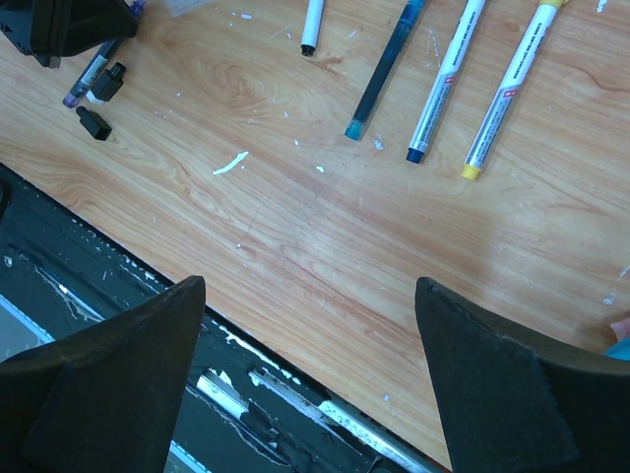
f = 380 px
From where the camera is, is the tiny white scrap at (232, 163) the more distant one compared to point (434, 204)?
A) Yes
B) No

A

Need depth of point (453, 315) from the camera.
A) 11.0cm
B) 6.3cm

A

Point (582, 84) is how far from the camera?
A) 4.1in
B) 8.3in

B

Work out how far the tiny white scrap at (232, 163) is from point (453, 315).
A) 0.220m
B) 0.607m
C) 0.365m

A

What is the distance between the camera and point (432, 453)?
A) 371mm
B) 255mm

B

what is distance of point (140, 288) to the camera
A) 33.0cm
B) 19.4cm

A

